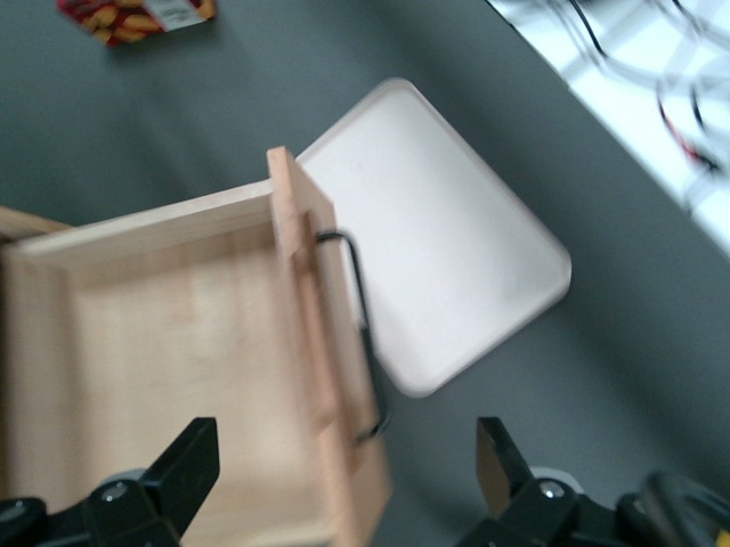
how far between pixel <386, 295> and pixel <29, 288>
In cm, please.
40 cm

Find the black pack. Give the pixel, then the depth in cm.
Not in this picture

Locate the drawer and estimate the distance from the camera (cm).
<149, 343>, 40 cm

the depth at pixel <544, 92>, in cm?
59 cm

